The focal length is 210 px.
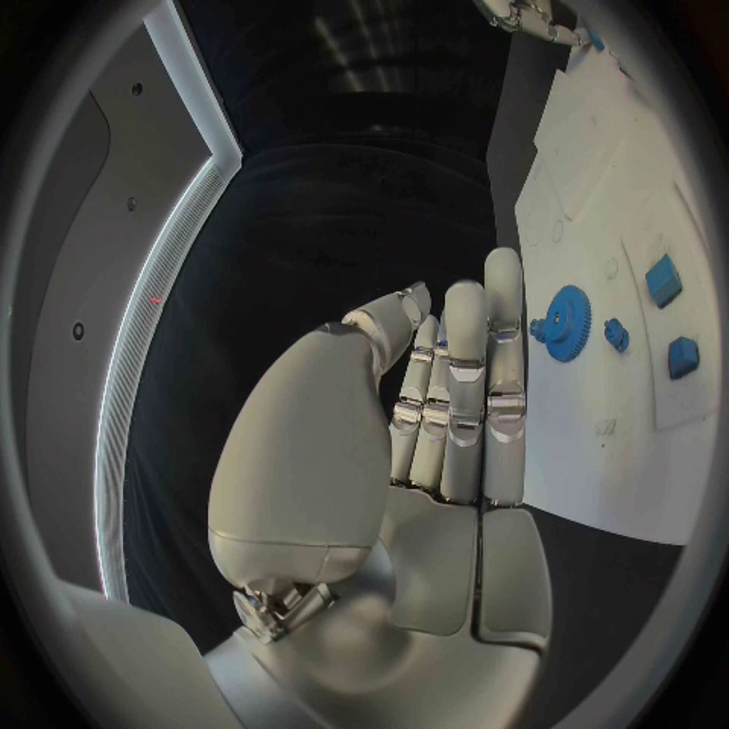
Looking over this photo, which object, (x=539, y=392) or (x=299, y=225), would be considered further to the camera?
(x=299, y=225)

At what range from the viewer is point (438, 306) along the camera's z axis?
638 millimetres

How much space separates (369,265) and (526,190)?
544mm

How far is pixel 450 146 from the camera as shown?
28.72 inches

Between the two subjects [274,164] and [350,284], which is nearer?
[350,284]

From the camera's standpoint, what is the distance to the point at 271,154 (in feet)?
3.341

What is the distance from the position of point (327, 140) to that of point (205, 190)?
84.5 centimetres

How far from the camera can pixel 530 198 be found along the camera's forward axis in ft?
0.707

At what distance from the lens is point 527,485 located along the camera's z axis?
7.08 inches

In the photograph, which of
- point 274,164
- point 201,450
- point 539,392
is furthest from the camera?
point 274,164

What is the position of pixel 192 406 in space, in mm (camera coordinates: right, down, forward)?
(-766, 140, 708)

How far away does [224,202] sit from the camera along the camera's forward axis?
0.992 meters

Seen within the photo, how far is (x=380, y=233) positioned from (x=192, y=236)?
1.209 meters

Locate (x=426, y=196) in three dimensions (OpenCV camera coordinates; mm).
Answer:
(246, -569, 736)

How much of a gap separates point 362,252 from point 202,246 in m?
1.004

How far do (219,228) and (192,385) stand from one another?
0.745m

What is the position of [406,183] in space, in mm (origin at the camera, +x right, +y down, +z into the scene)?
(171, -644, 765)

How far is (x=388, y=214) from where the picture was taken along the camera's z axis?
74.4 centimetres

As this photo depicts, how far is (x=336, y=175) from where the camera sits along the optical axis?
842 mm

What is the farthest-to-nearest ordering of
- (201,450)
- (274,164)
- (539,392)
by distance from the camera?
(274,164)
(201,450)
(539,392)

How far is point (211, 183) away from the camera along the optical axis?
0.945 m

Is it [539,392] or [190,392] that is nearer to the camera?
[539,392]

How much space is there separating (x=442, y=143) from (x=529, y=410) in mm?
1062
